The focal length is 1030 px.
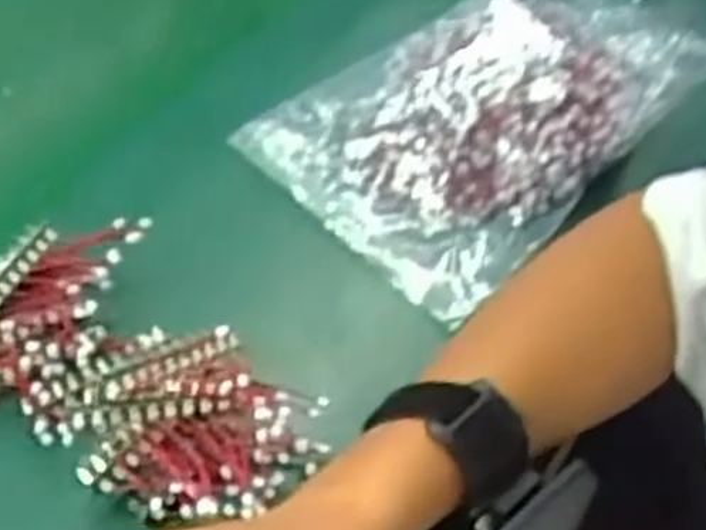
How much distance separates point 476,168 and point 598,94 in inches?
3.21

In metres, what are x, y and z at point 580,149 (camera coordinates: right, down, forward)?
(0.124, -0.063, 0.557)

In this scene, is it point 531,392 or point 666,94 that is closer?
point 531,392

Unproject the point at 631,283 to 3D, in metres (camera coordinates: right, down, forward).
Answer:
(0.128, 0.008, 0.468)

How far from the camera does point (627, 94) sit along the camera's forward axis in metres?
0.576

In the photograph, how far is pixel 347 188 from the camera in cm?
57.0

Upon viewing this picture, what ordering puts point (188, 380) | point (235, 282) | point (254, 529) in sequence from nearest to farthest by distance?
point (254, 529) < point (188, 380) < point (235, 282)

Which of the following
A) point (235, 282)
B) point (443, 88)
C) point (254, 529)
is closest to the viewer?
point (254, 529)

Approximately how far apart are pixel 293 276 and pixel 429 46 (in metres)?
0.203

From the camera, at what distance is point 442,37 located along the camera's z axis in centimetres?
59.7

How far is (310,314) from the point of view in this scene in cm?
74.1

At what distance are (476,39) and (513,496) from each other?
0.932ft

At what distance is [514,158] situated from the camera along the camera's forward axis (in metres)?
0.556

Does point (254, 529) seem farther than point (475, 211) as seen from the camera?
No

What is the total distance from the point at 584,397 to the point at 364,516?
12.6 cm

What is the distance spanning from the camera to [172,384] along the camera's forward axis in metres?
0.438

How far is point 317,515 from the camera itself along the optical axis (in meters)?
0.378

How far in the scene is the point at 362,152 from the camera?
1.879 ft

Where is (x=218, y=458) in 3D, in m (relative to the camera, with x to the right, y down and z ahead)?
(-0.059, 0.084, 0.449)

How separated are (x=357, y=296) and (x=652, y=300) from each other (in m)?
0.310

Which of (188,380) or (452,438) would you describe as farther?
(188,380)

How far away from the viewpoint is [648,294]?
46.8 centimetres

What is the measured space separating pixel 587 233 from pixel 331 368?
1.088 feet
